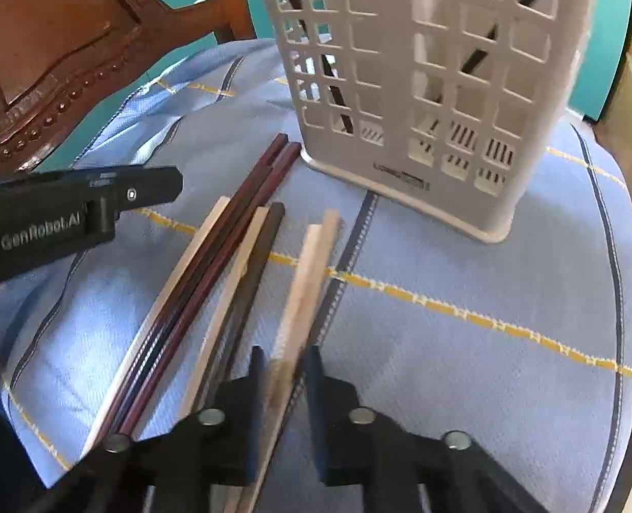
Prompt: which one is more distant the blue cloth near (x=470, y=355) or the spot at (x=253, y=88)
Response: The spot at (x=253, y=88).

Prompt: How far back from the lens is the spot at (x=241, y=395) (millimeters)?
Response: 89 millimeters.

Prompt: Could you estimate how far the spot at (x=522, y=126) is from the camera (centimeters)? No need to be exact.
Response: 9 centimeters.

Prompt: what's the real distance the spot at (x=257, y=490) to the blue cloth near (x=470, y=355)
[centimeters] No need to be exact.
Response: 10 centimeters.

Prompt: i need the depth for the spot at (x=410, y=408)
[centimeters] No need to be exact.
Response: 11 centimeters.

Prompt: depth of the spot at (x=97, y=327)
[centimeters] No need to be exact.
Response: 14 centimeters.

